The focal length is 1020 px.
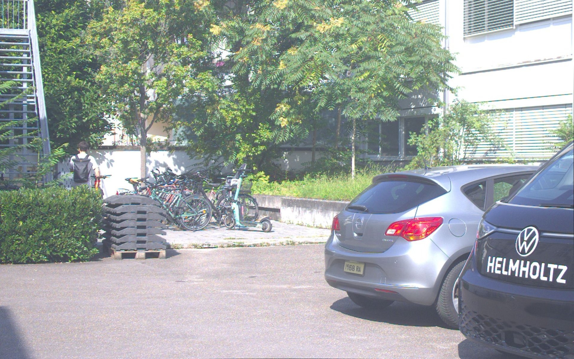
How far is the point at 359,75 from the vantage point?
26209 mm

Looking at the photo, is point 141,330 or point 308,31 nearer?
point 141,330

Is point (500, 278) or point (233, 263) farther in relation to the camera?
point (233, 263)

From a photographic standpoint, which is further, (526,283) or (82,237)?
(82,237)

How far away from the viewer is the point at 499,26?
25.2 meters

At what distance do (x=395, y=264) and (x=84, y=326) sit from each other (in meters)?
2.88

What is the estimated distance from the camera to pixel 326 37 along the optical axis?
2356 cm

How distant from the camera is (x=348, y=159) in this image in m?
26.3

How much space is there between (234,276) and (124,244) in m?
2.72

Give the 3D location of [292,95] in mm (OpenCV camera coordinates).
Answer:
(206, -2163, 27664)

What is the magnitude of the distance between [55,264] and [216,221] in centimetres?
537

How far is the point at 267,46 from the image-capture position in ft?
79.5

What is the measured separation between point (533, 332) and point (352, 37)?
1736cm

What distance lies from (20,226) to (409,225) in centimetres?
751

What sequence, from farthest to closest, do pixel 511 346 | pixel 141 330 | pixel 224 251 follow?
pixel 224 251 > pixel 141 330 > pixel 511 346

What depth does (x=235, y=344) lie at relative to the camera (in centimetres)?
852

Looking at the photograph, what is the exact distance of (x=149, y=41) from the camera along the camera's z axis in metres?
24.7

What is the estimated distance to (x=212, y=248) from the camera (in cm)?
1792

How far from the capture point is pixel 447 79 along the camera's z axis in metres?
22.2

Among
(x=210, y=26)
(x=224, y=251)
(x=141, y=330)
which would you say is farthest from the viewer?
(x=210, y=26)

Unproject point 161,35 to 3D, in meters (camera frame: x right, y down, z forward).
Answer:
(-3.12, -3.53, 25.95)

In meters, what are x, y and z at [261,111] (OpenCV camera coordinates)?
(-0.59, -1.57, 25.05)

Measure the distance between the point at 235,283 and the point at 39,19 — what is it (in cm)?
1417
